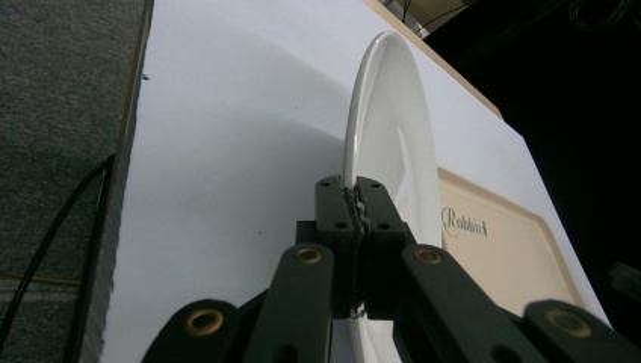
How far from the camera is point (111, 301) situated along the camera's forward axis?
112mm

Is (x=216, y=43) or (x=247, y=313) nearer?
(x=247, y=313)

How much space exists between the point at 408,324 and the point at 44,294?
2.372 feet

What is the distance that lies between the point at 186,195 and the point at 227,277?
41 mm

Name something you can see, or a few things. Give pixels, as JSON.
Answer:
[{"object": "plate", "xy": [386, 127]}]

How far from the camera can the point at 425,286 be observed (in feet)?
0.199

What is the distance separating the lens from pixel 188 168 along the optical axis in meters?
0.154

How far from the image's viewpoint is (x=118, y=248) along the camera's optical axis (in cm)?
12.0

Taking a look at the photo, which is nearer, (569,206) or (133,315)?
(133,315)

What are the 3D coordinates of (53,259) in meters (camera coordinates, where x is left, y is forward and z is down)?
(0.487, 0.594, 0.142)

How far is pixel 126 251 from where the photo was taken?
12.1 centimetres

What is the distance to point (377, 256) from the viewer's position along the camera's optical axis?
0.268 ft

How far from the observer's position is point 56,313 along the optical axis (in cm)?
56.6

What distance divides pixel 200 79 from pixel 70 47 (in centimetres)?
83.7

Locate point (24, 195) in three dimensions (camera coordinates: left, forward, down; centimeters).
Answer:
(54.9, 60.4, 2.6)

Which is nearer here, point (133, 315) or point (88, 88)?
point (133, 315)

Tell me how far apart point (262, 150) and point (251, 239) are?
0.185 feet

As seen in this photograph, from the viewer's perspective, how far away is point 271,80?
0.227 meters
